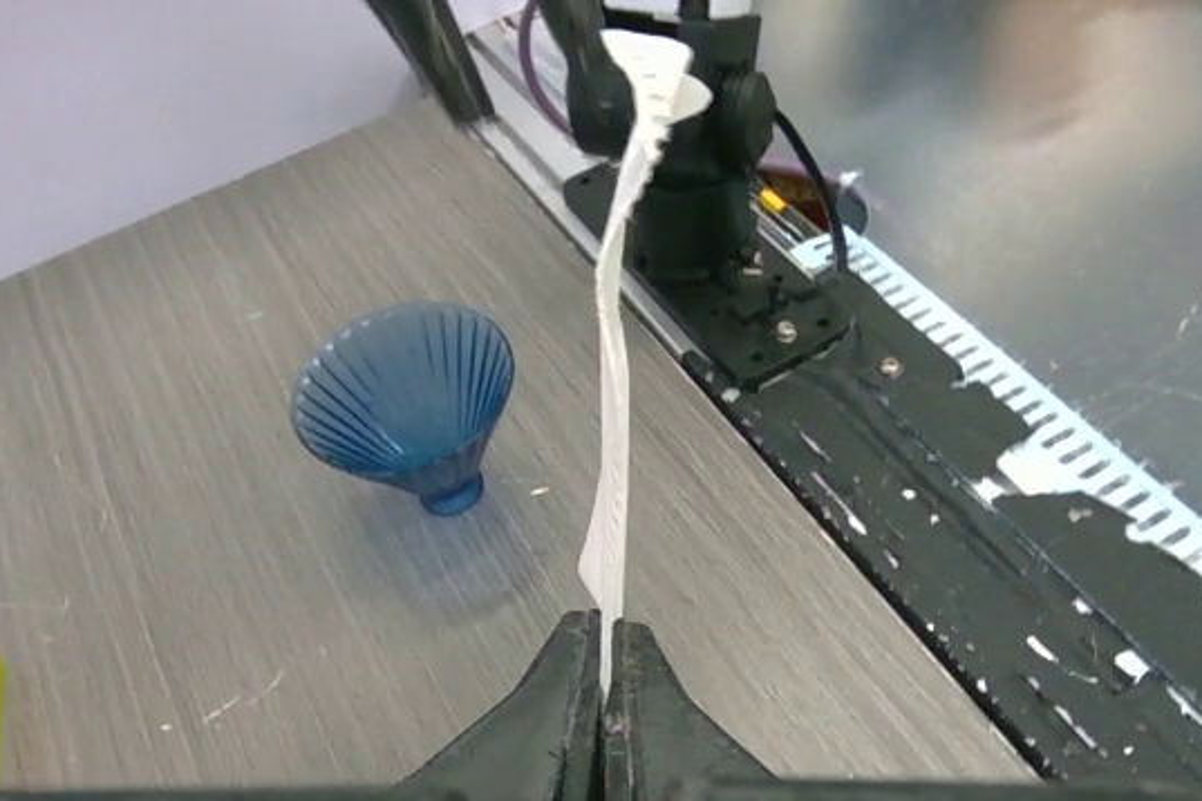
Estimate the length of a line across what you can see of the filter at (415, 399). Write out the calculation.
True size ~ 8.6 cm
Edge pixels: (305, 368), (496, 423)
Apparent size = sqrt((496 - 305)**2 + (423 - 368)**2) = 199 px
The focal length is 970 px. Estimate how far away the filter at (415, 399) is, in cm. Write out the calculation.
Depth = focal length * true size / apparent size = 970 * 8.6 / 199 = 41.9 cm
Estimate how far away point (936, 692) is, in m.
0.382
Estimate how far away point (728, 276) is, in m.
0.510
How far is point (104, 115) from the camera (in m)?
0.610
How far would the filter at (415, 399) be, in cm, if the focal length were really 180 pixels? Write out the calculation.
Depth = focal length * true size / apparent size = 180 * 8.6 / 199 = 7.8 cm
